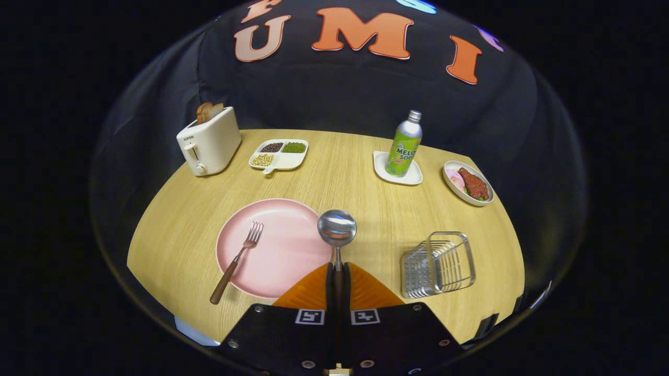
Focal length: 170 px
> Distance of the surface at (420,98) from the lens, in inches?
The estimated depth of the surface at (420,98) from the camera is 20.2 in.
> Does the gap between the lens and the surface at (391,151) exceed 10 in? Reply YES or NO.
YES
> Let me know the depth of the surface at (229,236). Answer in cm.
The surface at (229,236) is at a depth of 25.4 cm.
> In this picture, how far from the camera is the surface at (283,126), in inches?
Seen from the camera, the surface at (283,126) lies at a depth of 28.9 in.
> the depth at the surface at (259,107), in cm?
From where the picture was taken, the surface at (259,107) is about 66.1 cm away.
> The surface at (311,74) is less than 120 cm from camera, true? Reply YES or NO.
YES
